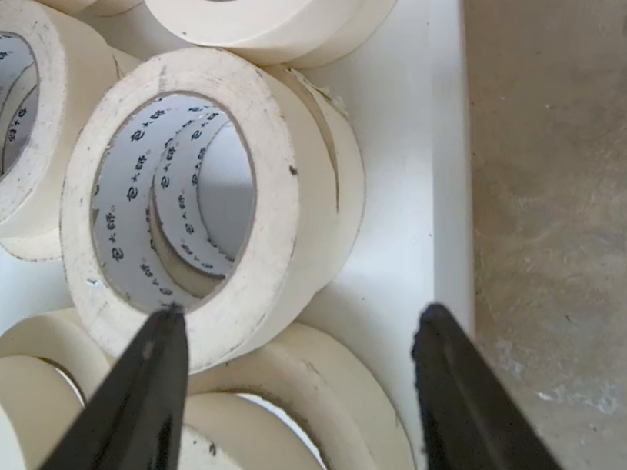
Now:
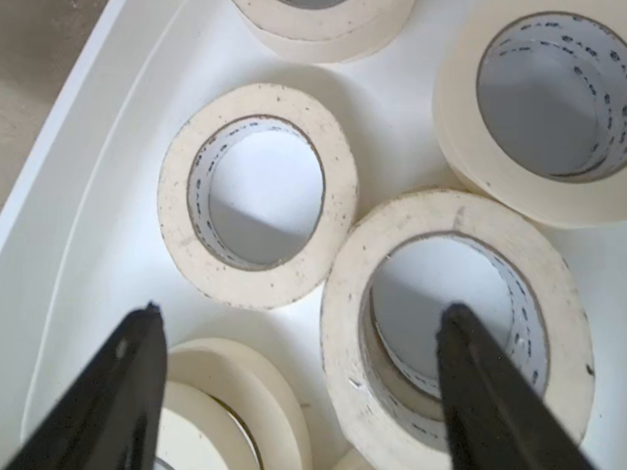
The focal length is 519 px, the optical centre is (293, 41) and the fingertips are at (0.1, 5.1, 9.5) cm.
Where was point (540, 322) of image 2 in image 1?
[246, 145]
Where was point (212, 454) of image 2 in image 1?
out of view
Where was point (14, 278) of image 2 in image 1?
out of view
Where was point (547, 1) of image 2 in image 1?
out of view
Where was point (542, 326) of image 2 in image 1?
[246, 148]
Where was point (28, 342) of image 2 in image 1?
out of view
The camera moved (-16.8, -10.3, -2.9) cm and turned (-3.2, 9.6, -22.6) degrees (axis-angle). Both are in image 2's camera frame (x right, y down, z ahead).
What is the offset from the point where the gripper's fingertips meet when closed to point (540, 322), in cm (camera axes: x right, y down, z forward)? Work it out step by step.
Same point in image 1: (246, 145)
Lens distortion: small
With the camera's turn undone = (246, 145) rotated by (3.2, -9.6, 22.6) degrees = (127, 75)
Shift in x = 127 - 540 = -413 px
Pixels from centre = 127 - 293 = -166 px
Depth = (focal length * move right - pixels from centre * move ahead) / shift = (519 * (-16.8) - (-166) * (-2.9)) / (-413) = (-8719.2 - 481.4) / (-413) = -9200.6 / (-413) = 22.3 cm
Right of the camera ≈ 10.6 cm
Down from the camera ≈ 11.3 cm
From the fingertips = (right, down, depth) - fingertips = (10.6, 11.3, 22.3) - (0.1, 5.1, 9.5) = (10.5, 6.2, 12.8) cm
Would closing now pinch that exact spot? no
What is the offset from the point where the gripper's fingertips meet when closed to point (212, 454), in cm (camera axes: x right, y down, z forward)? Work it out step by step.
Same point in image 1: out of view, so can't triangulate
Depth by eye ≈ 22.6 cm
Right of the camera ≈ -3.5 cm
Down from the camera ≈ 16.8 cm
From the fingertips = (right, down, depth) - fingertips = (-3.5, 16.8, 22.6) - (0.1, 5.1, 9.5) = (-3.6, 11.7, 13.1) cm
Would closing now pinch that exact spot? no
